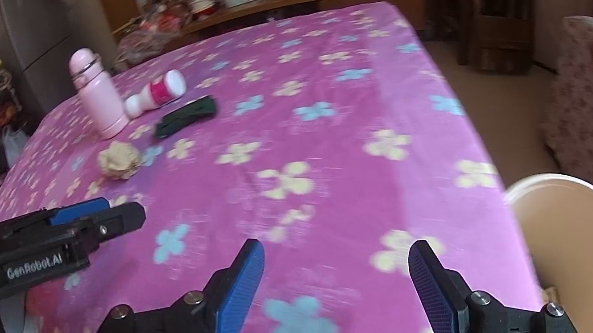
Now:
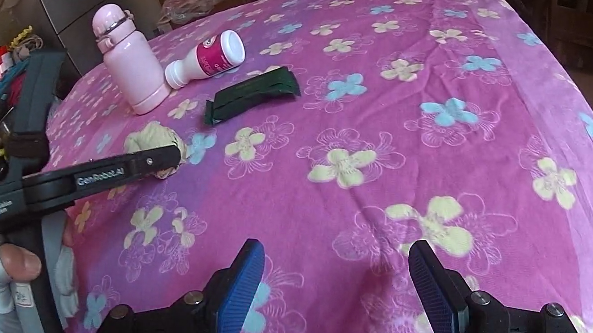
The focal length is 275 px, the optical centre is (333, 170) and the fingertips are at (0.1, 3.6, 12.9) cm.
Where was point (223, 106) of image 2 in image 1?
[167, 126]
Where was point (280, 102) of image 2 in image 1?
[205, 120]
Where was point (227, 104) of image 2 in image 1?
[169, 123]
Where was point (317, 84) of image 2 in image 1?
[231, 105]
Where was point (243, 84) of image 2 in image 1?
[181, 110]
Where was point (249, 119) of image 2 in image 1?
[184, 133]
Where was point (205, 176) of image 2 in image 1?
[154, 171]
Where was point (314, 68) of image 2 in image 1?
[232, 94]
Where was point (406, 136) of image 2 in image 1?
[280, 130]
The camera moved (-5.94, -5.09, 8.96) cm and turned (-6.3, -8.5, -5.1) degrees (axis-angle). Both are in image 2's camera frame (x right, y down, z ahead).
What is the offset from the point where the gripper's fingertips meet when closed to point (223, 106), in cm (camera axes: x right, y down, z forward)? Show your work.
In image 1: (167, 126)
Lens distortion: too large to triangulate
Depth ≈ 23.2 cm
Right of the camera ≈ -10.1 cm
Down from the camera ≈ -5.8 cm
From the fingertips = (right, down, depth) - fingertips = (-10.1, -5.8, 23.2) - (0.1, 3.6, 12.9) = (-10.2, -9.4, 10.3) cm
Between the fingers? no
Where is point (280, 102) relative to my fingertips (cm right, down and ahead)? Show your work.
In image 1: (205, 120)
Lens distortion: too large to triangulate
Depth ≈ 24.4 cm
Right of the camera ≈ -4.9 cm
Down from the camera ≈ -6.2 cm
From the fingertips = (right, down, depth) - fingertips = (-4.9, -6.2, 24.4) - (0.1, 3.6, 12.9) = (-5.0, -9.8, 11.5) cm
Between the fingers? no
